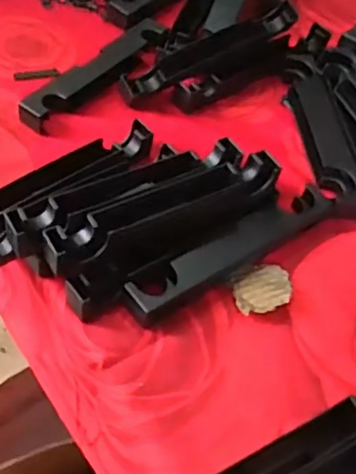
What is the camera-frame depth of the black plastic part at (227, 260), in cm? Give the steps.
Edge pixels: (129, 308), (322, 194)
True size parallel to the image plane ≈ 17.9 cm
Apparent size = √((322 − 129)² + (308 − 194)²) = 224 px
Focal length ≈ 640 px
Depth = focal length × true size / apparent size = 640 × 17.9 / 224 = 51.1 cm
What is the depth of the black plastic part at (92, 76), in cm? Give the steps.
Edge pixels: (24, 123), (161, 25)
True size parallel to the image plane ≈ 17.1 cm
Apparent size = √((161 − 24)² + (123 − 25)²) = 168 px
Depth = focal length × true size / apparent size = 640 × 17.1 / 168 = 65.1 cm
